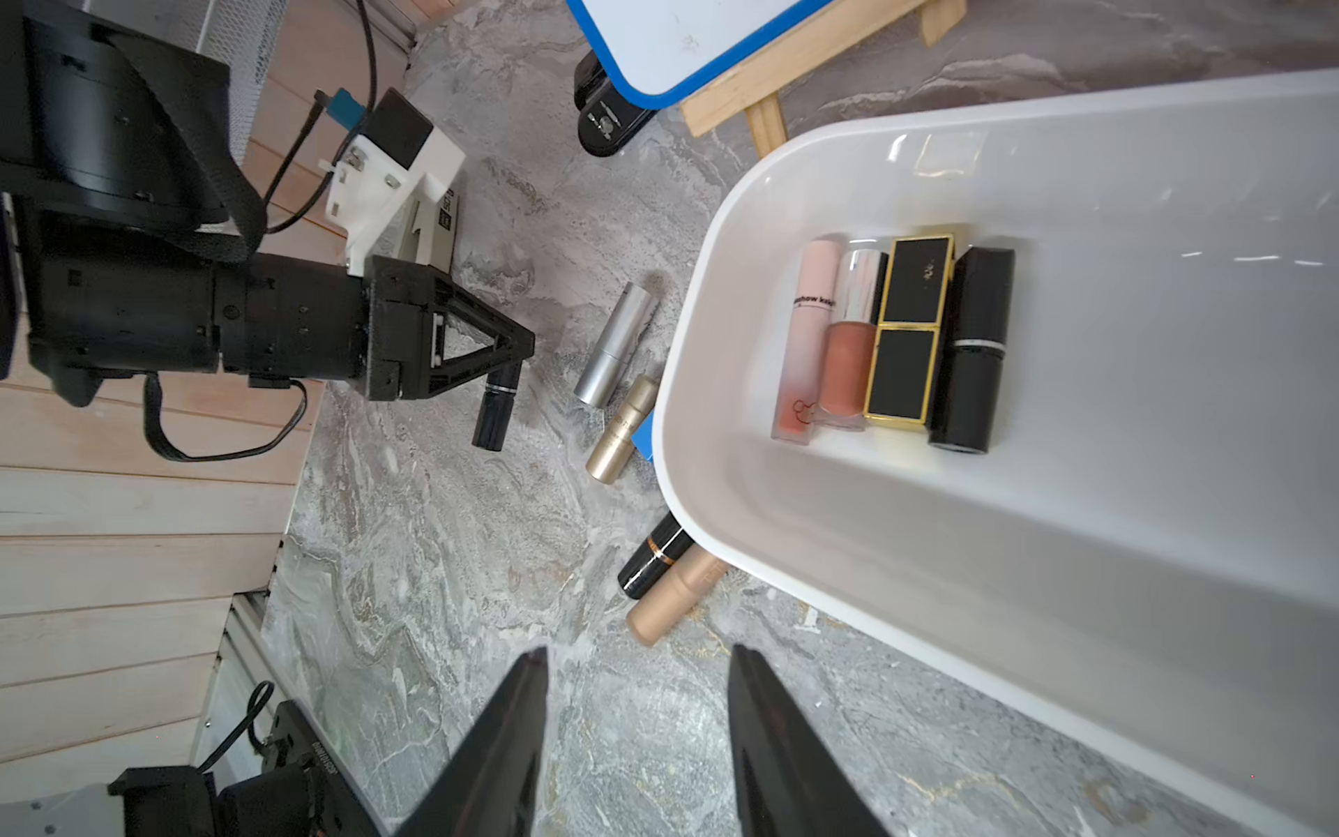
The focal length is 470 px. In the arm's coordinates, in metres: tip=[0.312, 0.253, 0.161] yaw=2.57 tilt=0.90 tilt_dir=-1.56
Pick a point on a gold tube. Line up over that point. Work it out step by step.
Gold tube: pixel (611, 451)
Spot straight below the gripper: (667, 682)
Gap right in the image ≈ -0.120 m
Gap up in the image ≈ 0.074 m
Image right, in the arm's axes = (cos(yaw), sin(yaw)) = (cos(2.57), sin(2.57)) = (-0.841, 0.541)
Image up, in the arm's axes = (-sin(yaw), cos(yaw)) = (-0.541, -0.841)
Move = gap right · image right + gap up · image up = -0.120 · (-0.841, 0.541) + 0.074 · (-0.541, -0.841) = (0.061, -0.127) m
New position = tip + move = (0.312, 0.253) + (0.061, -0.127) = (0.373, 0.126) m
Length of the move = √(0.061² + (-0.127)²) = 0.141 m
Lined up before moving (within 0.02 m)? 0.141 ≥ 0.02, so no
